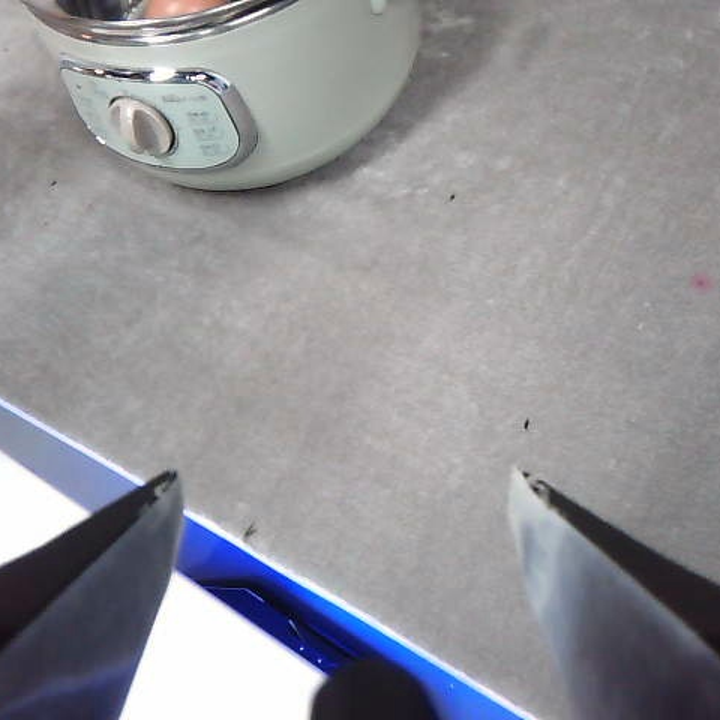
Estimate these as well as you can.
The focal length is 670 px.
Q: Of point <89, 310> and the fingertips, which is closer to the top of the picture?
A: Point <89, 310>
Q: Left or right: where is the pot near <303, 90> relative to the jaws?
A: Left
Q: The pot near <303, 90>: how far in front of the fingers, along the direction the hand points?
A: 315 millimeters
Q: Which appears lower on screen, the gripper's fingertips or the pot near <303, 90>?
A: The gripper's fingertips
